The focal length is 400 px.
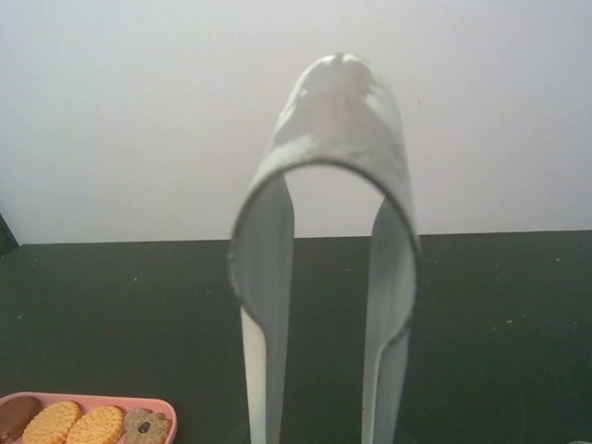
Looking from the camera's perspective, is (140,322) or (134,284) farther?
(134,284)

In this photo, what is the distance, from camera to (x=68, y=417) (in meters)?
0.38

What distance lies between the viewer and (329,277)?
52.6cm

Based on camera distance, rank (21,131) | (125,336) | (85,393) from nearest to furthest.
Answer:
(85,393) → (125,336) → (21,131)

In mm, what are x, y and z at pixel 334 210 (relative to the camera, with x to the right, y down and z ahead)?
(60, -18, 614)

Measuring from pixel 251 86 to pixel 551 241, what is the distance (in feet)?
1.48

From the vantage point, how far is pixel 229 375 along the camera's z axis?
41.0 cm

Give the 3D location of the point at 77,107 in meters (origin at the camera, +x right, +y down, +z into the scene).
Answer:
(-0.336, -0.176, 0.626)

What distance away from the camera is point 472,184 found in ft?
1.79

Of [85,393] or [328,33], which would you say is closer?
[85,393]

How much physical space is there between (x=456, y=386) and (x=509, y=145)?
0.32 metres

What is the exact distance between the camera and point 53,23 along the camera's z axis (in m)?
0.57

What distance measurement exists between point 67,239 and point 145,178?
242 millimetres

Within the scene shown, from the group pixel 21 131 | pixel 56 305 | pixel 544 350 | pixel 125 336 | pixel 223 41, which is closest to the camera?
pixel 544 350

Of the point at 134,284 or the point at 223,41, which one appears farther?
the point at 134,284

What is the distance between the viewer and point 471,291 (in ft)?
1.49

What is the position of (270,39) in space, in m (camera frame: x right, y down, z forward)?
(-0.032, -0.233, 0.511)

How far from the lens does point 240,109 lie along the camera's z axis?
568 mm

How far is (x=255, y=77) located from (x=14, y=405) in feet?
1.50

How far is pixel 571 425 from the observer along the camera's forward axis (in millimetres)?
302

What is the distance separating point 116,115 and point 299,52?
11.85 inches

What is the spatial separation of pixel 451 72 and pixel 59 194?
26.34 inches

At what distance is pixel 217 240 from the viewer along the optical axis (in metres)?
0.67
